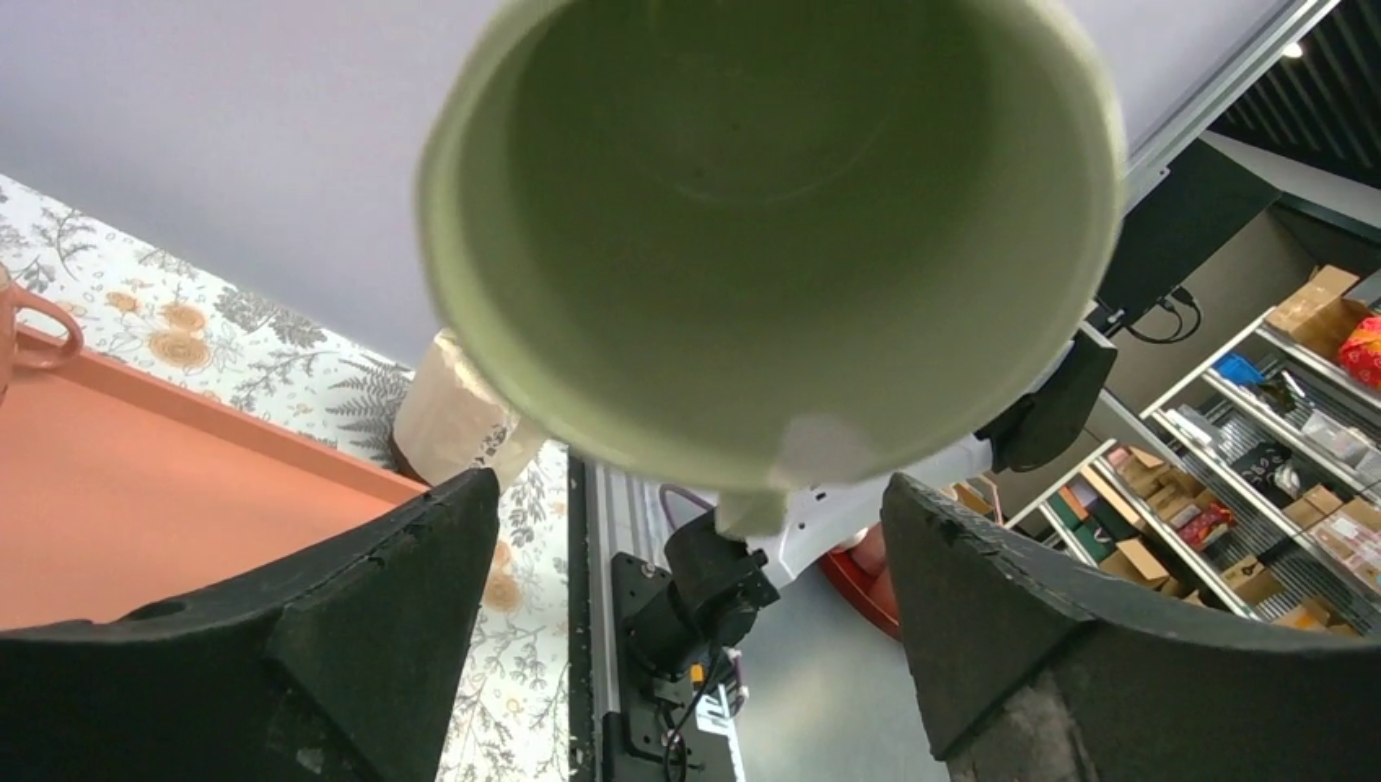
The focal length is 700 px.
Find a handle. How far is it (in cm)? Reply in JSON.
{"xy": [49, 357], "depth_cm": 42.2}
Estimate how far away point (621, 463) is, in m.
0.119
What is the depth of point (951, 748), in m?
0.107
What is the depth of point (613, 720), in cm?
51.9
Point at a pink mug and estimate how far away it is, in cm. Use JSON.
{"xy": [17, 300], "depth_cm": 36.7}
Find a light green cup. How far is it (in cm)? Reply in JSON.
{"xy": [769, 204], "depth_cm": 16.2}
